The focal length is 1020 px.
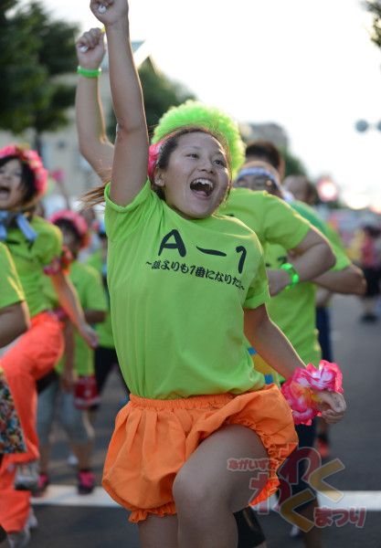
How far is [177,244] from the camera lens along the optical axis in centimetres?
337

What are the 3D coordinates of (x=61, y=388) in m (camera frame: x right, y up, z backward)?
(-0.91, -0.81, -7.16)

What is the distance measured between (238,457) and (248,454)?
6cm

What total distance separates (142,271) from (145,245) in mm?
102

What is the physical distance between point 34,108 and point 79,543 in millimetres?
16054

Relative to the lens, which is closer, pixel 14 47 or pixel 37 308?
pixel 37 308

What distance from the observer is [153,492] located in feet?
10.8

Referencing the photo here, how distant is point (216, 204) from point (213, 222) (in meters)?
0.07

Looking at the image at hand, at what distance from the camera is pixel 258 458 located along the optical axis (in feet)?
11.0

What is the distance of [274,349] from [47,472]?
3527mm

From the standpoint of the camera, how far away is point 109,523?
5992 mm

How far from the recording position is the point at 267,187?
17.8ft

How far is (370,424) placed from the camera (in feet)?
30.0

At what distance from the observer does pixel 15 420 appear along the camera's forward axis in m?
4.36

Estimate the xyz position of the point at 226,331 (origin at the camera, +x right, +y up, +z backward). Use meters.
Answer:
(0.12, -0.19, -3.36)

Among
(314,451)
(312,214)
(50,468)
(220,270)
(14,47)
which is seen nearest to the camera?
(220,270)

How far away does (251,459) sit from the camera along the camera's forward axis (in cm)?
331

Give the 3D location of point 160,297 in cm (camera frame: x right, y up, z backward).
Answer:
(-10, -8, -330)

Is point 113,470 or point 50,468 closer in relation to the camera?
point 113,470

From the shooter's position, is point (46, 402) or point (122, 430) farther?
point (46, 402)

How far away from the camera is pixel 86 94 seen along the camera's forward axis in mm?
4203

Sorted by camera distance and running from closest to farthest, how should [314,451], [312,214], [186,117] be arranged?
1. [186,117]
2. [314,451]
3. [312,214]

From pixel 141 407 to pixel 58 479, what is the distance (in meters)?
3.99
